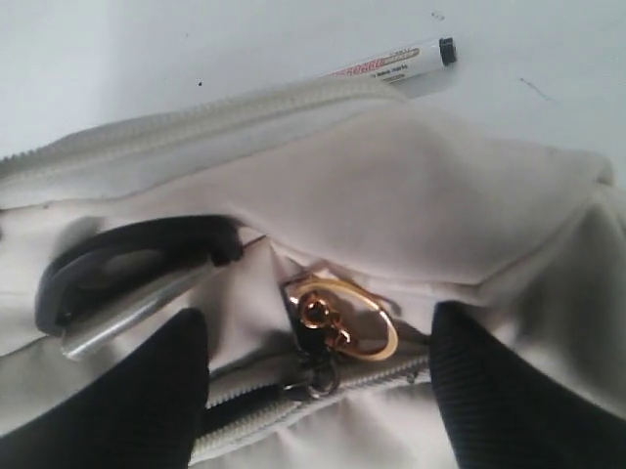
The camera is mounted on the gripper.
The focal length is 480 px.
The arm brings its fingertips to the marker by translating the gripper 55 millimetres to the right, 59 millimetres up and 159 millimetres forward.
